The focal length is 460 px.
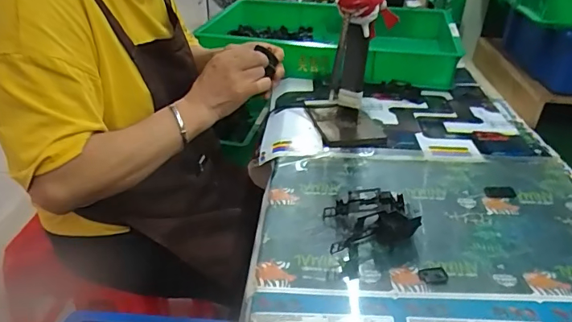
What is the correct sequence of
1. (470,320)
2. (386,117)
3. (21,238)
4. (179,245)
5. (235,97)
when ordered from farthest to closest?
(21,238), (386,117), (179,245), (235,97), (470,320)

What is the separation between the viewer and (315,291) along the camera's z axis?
0.47m

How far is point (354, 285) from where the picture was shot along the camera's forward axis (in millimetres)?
470

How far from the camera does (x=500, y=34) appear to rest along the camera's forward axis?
41.75 inches

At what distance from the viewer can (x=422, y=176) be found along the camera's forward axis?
643 millimetres

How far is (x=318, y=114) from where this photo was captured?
2.604ft

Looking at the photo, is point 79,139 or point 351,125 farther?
point 351,125

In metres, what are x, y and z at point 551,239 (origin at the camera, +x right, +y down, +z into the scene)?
(0.320, 0.095, 0.540)

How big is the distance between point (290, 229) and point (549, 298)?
28.4cm

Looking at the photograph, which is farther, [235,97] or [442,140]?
[442,140]

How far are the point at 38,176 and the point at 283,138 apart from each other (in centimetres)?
36.0

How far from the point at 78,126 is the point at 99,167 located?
53mm

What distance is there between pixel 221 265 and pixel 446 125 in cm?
46.1

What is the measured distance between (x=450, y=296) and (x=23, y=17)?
540 mm

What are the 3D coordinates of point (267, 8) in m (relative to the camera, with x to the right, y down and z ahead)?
(-0.049, -0.413, 1.248)

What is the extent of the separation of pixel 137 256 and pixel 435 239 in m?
0.49

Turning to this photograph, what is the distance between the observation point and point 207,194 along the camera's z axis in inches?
32.71

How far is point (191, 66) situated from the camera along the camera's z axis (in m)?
0.79

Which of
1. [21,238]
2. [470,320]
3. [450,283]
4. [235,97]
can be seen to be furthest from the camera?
[21,238]

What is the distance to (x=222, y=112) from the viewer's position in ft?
2.11

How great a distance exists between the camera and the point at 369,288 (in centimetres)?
46.8

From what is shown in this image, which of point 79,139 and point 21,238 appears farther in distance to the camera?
point 21,238

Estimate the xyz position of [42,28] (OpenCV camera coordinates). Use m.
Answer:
(-0.272, -0.148, 0.523)
